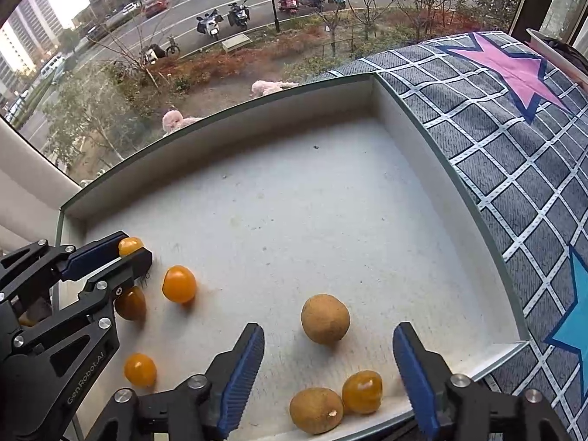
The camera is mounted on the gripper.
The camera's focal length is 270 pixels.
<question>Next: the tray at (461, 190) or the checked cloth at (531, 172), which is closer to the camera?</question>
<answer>The tray is in front.</answer>
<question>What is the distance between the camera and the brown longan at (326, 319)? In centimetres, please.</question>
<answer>Somewhere near 12.6 cm.</answer>
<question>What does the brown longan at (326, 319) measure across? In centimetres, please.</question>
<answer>Roughly 2.6 cm.</answer>
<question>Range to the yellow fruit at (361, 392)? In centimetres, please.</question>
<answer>12.0 cm.</answer>
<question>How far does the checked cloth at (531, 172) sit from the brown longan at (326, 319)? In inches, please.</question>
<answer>approx 8.6 in</answer>
